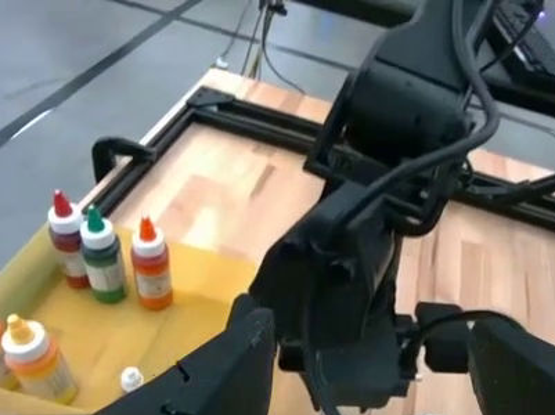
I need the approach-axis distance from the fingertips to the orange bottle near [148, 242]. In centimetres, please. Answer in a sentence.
Looking down the gripper's axis, the fingertips are behind the orange bottle near [148, 242] by 29.3 centimetres.

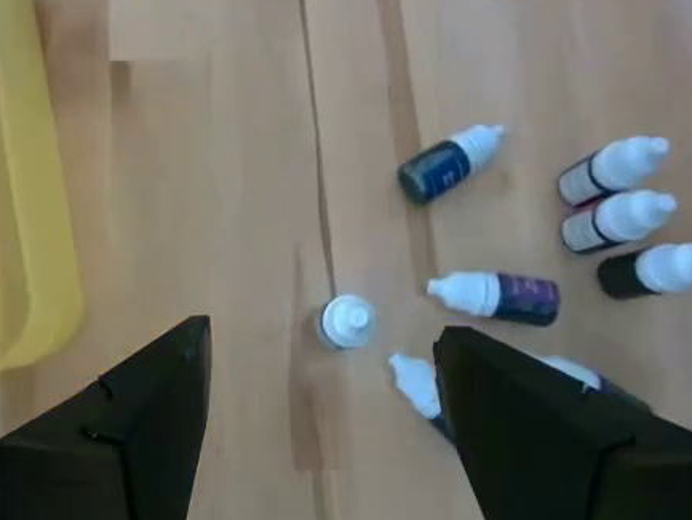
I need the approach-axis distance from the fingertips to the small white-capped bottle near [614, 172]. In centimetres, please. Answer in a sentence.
Looking down the gripper's axis, the fingertips are behind the small white-capped bottle near [614, 172] by 9.5 centimetres.

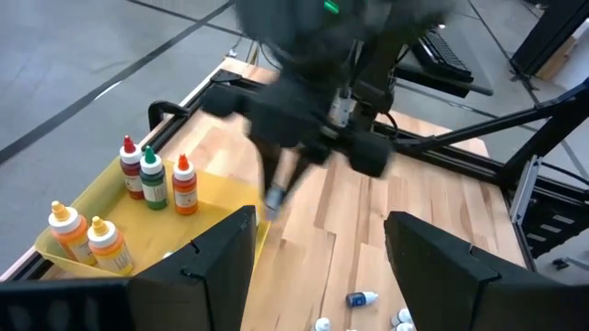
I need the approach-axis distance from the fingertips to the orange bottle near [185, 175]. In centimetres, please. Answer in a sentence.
Looking down the gripper's axis, the fingertips are behind the orange bottle near [185, 175] by 29.3 centimetres.

